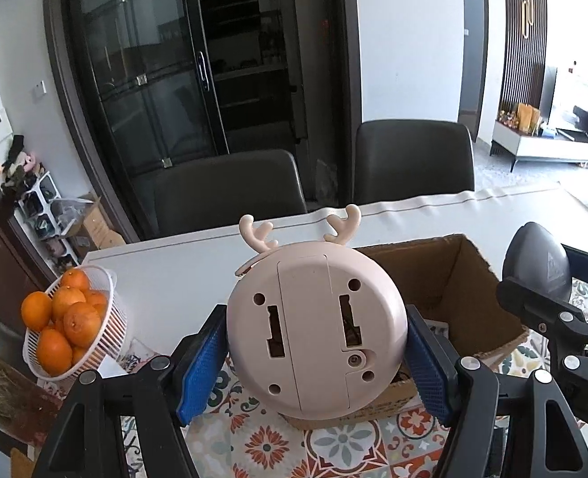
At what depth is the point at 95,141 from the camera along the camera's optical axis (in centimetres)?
123.5

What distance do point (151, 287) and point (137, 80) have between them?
1.216m

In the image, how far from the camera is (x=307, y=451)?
25.7 cm

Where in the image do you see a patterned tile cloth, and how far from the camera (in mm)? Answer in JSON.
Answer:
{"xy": [273, 448], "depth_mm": 263}

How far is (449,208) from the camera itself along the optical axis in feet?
1.801

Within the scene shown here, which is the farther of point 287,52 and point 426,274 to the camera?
point 287,52

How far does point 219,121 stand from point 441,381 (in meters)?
1.466

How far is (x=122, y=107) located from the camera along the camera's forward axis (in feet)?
3.819

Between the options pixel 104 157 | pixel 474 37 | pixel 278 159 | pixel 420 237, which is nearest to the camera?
pixel 420 237

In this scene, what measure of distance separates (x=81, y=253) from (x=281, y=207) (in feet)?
5.228

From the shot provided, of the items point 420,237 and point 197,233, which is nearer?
point 420,237

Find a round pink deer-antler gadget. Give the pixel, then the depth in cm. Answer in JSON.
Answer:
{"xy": [318, 332], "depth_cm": 9.0}

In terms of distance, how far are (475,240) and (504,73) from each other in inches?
100.24

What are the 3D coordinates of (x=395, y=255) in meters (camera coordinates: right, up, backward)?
(0.112, -0.018, -0.289)

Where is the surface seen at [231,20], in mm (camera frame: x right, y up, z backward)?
(-777, 2519, -2381)

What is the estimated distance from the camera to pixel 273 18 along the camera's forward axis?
2413 mm

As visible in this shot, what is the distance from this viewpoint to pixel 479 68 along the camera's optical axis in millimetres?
2639

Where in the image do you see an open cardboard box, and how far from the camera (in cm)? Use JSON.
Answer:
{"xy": [465, 292], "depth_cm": 28.5}

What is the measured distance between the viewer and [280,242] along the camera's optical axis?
1.774 ft

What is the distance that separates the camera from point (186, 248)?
565mm
